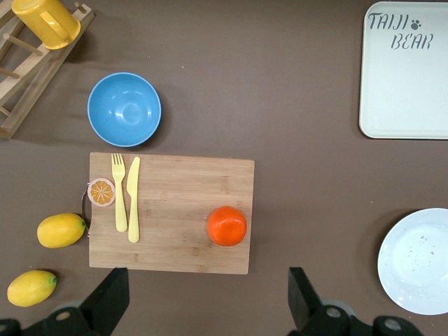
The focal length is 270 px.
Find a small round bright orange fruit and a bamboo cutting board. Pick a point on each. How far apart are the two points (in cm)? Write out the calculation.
Small round bright orange fruit: at (227, 224), depth ≈ 48.7 cm
Bamboo cutting board: at (180, 188), depth ≈ 54.8 cm
Offset across the image ≈ 11.2 cm
Depth offset = 54.8 - 48.7 = 6.1 cm
Straight-line distance = √(offset across the image² + depth offset²) = √(11.2² + 6.1²) = 12.8 cm
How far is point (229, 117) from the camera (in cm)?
54.9
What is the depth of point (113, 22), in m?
0.529
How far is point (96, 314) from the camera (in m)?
0.115
